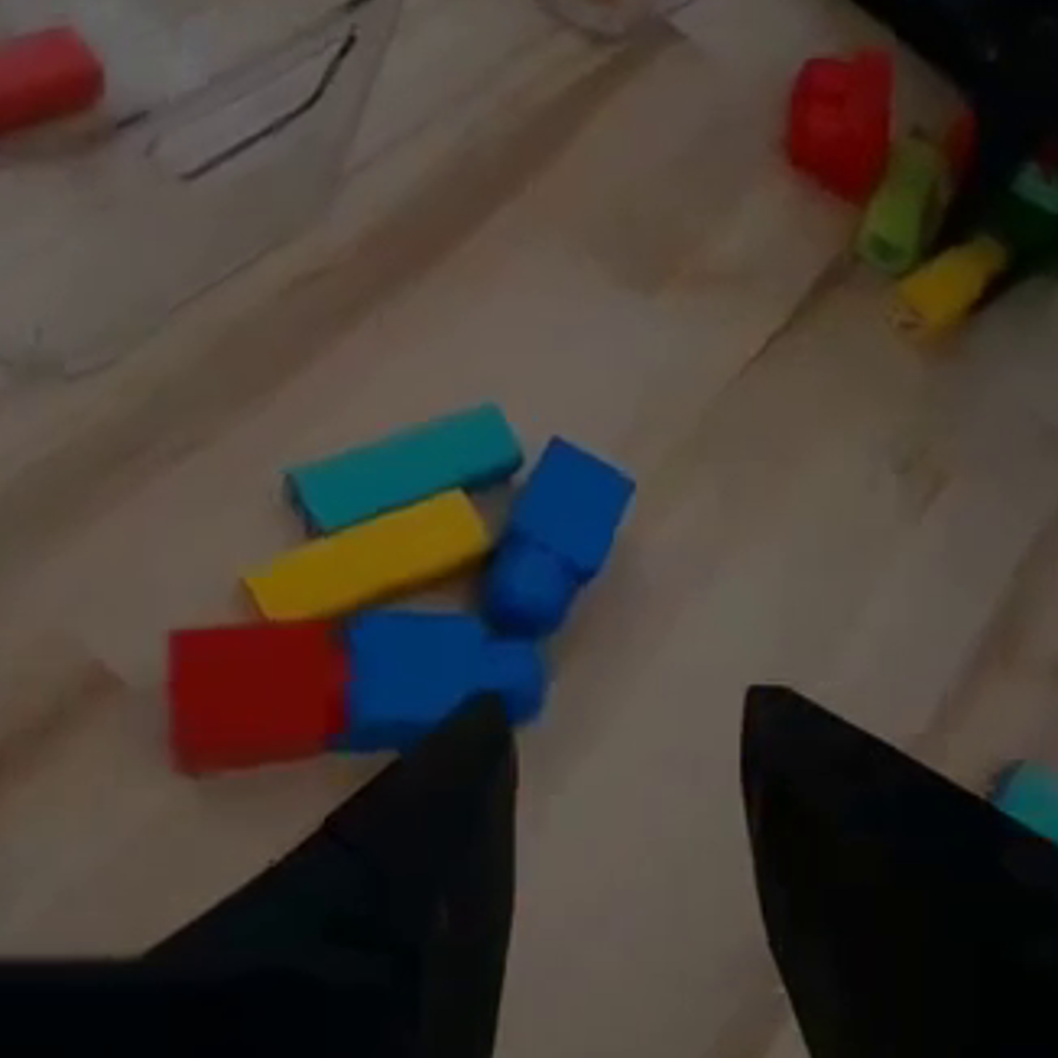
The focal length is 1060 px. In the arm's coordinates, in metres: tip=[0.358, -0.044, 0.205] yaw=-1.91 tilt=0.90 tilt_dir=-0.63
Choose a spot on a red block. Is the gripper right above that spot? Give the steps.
Red block: pixel (261, 673)
Spot straight below the gripper: (314, 971)
Offset right in the image ≈ -0.027 m
Offset up in the image ≈ 0.069 m
Image right, in the arm's axes = (cos(yaw), sin(yaw)) = (cos(-1.91), sin(-1.91)) = (-0.333, -0.943)
Image up, in the arm's axes = (-sin(yaw), cos(yaw)) = (0.943, -0.333)
Move = offset right * image right + offset up * image up = -0.027 * (-0.333, -0.943) + 0.069 * (0.943, -0.333) = (0.074, 0.002) m
New position = tip + move = (0.358, -0.044) + (0.074, 0.002) = (0.432, -0.042) m
Distance to move = sqrt(0.074^2 + 0.002^2) = 0.074 m
Lined up (within 0.02 m)? 0.074 >= 0.02, so no
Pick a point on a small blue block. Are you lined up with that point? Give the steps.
Small blue block: pixel (572, 494)
Spot straight below the gripper: (314, 971)
Offset right in the image ≈ 0.060 m
Offset up in the image ≈ 0.138 m
Image right, in the arm's axes = (cos(yaw), sin(yaw)) = (cos(-1.91), sin(-1.91)) = (-0.333, -0.943)
Image up, in the arm's axes = (-sin(yaw), cos(yaw)) = (0.943, -0.333)
Move = offset right * image right + offset up * image up = 0.060 * (-0.333, -0.943) + 0.138 * (0.943, -0.333) = (0.110, -0.103) m
New position = tip + move = (0.358, -0.044) + (0.110, -0.103) = (0.468, -0.147) m
Distance to move = sqrt(0.110^2 + (-0.103)^2) = 0.151 m
Lined up (within 0.02 m)? 0.151 >= 0.02, so no
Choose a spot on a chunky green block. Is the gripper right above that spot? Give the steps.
Chunky green block: pixel (455, 452)
Spot straight below the gripper: (314, 971)
Offset right in the image ≈ 0.026 m
Offset up in the image ≈ 0.158 m
Image right, in the arm's axes = (cos(yaw), sin(yaw)) = (cos(-1.91), sin(-1.91)) = (-0.333, -0.943)
Image up, in the arm's axes = (-sin(yaw), cos(yaw)) = (0.943, -0.333)
Move = offset right * image right + offset up * image up = 0.026 * (-0.333, -0.943) + 0.158 * (0.943, -0.333) = (0.140, -0.077) m
New position = tip + move = (0.358, -0.044) + (0.140, -0.077) = (0.498, -0.121) m
Distance to move = sqrt(0.140^2 + (-0.077)^2) = 0.160 m
Lined up (within 0.02 m)? 0.160 >= 0.02, so no
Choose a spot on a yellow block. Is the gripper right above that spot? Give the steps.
Yellow block: pixel (407, 550)
Spot straight below the gripper: (314, 971)
Offset right in the image ≈ 0.012 m
Offset up in the image ≈ 0.119 m
Image right, in the arm's axes = (cos(yaw), sin(yaw)) = (cos(-1.91), sin(-1.91)) = (-0.333, -0.943)
Image up, in the arm's axes = (-sin(yaw), cos(yaw)) = (0.943, -0.333)
Move = offset right * image right + offset up * image up = 0.012 * (-0.333, -0.943) + 0.119 * (0.943, -0.333) = (0.108, -0.051) m
New position = tip + move = (0.358, -0.044) + (0.108, -0.051) = (0.466, -0.095) m
Distance to move = sqrt(0.108^2 + (-0.051)^2) = 0.119 m
Lined up (within 0.02 m)? 0.119 >= 0.02, so no
